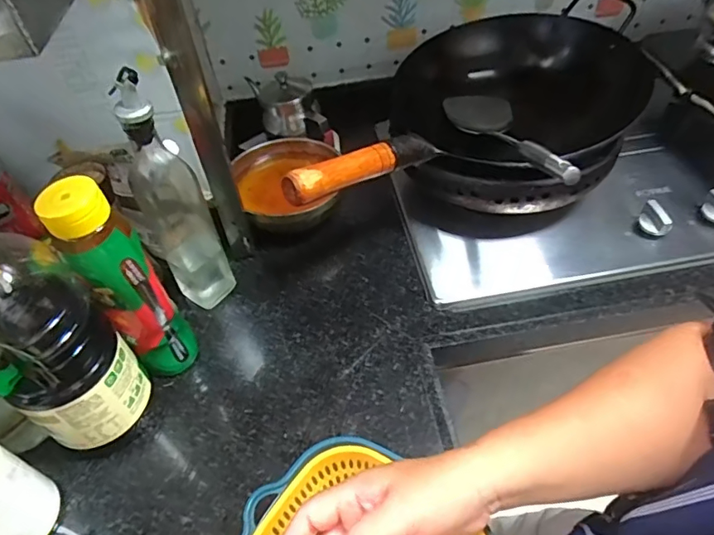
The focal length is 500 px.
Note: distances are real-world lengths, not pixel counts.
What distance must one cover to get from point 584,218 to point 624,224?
0.055 metres

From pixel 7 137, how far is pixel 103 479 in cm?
42.9

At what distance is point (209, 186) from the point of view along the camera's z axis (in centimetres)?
62.1

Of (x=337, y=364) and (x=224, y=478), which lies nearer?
(x=224, y=478)

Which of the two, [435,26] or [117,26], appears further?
[435,26]

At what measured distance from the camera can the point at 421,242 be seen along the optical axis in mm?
666

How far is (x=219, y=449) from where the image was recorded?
1.709 ft

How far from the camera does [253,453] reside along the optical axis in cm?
51.7

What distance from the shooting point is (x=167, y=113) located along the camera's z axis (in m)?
0.614

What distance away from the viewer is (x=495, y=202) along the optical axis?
24.24 inches

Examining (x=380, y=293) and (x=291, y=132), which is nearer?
(x=380, y=293)

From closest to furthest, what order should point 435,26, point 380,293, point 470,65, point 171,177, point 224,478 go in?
point 224,478
point 171,177
point 380,293
point 470,65
point 435,26

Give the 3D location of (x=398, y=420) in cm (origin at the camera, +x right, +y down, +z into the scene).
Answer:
(4.4, 16.1, 52.8)

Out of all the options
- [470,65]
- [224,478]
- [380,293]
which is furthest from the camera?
[470,65]

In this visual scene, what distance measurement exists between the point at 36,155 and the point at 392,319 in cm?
50.0

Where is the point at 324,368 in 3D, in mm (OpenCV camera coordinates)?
(-38, 116, 578)

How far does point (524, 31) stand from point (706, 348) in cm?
52.9

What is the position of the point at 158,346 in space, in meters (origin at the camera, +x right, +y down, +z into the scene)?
(-0.215, 0.086, 0.546)

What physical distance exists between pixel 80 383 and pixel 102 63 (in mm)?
355

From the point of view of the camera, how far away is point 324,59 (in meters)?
0.881

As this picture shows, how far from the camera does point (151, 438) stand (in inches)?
21.05

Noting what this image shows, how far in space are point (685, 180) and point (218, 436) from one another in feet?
2.346

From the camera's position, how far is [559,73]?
694 millimetres
